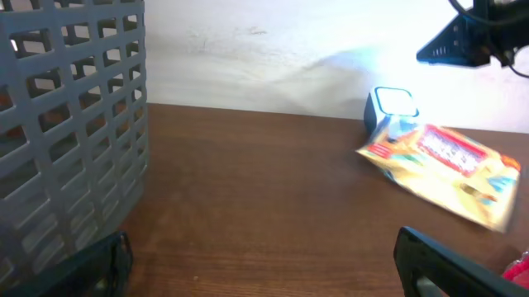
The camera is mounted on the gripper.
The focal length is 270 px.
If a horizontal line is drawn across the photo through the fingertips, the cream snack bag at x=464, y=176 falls above it.
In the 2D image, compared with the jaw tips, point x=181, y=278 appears lower.
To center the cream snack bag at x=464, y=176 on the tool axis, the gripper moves 29.2 centimetres to the right and 13.7 centimetres down.
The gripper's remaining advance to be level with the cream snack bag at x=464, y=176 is 26.3 centimetres.
